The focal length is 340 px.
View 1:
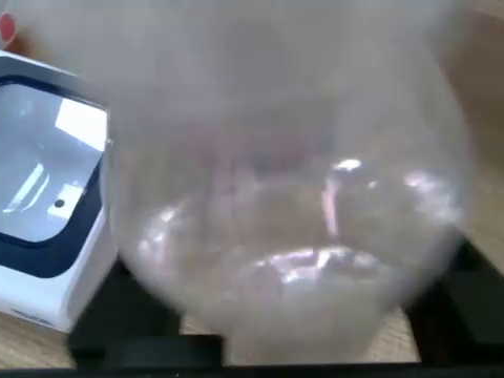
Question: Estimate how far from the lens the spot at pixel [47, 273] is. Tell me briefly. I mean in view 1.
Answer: 0.136 metres or so.

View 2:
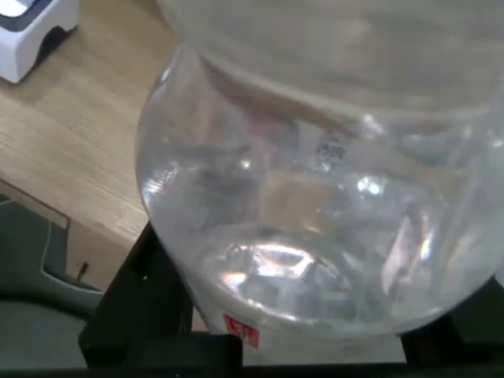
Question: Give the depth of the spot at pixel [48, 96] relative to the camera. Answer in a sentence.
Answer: It's roughly 0.345 metres from the lens.

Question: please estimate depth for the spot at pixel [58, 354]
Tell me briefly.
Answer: Roughly 0.822 metres from the viewpoint.

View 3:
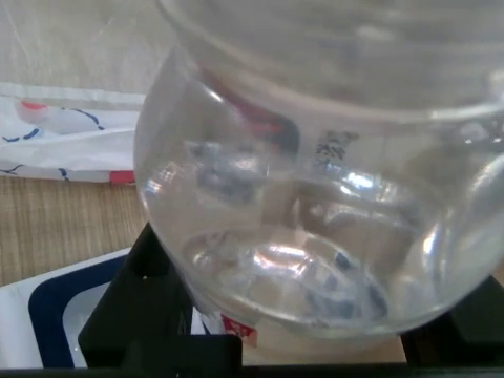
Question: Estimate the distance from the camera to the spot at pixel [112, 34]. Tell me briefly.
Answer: About 0.289 metres from the camera.

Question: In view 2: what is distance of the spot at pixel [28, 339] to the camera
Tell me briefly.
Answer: Estimated at 0.814 metres.

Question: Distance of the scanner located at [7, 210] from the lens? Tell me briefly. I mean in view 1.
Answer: Estimated at 0.144 metres.

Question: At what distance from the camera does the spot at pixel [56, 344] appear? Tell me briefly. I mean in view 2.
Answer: Around 0.827 metres.

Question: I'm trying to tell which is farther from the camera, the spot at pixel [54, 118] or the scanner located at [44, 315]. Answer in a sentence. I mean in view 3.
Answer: The spot at pixel [54, 118] is further.

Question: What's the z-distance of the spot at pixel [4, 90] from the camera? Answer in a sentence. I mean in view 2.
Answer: I'd estimate 0.330 metres.

